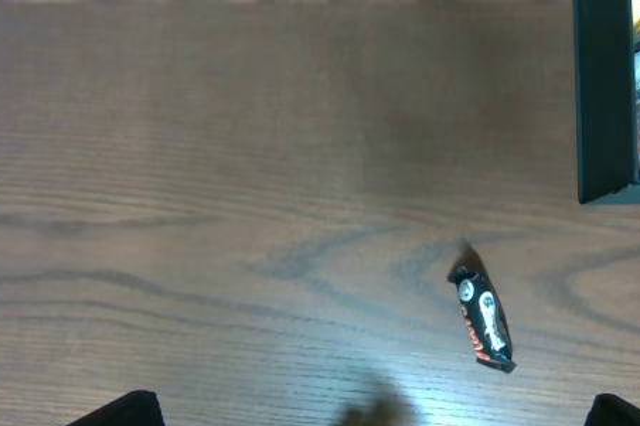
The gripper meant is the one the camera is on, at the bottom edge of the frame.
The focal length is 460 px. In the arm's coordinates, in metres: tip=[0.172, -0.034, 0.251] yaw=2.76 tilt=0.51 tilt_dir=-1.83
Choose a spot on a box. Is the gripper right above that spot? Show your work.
Box: at (596, 146)
Going straight down, the gripper lands at: (389, 316)
Error right in the image ≈ 0.142 m
Error up in the image ≈ 0.123 m
Image right, in the arm's axes = (cos(yaw), sin(yaw)) = (cos(2.76), sin(2.76)) = (-0.928, 0.372)
Image up, in the arm's axes = (-sin(yaw), cos(yaw)) = (-0.372, -0.928)
Move = error right * image right + error up * image up = 0.142 * (-0.928, 0.372) + 0.123 * (-0.372, -0.928) = (-0.178, -0.061) m
Goal = tip + move = (0.172, -0.034) + (-0.178, -0.061) = (-0.006, -0.095) m
Length of the move = sqrt((-0.178)^2 + (-0.061)^2) = 0.188 m
Lined up (within 0.02 m)? 0.188 >= 0.02, so no
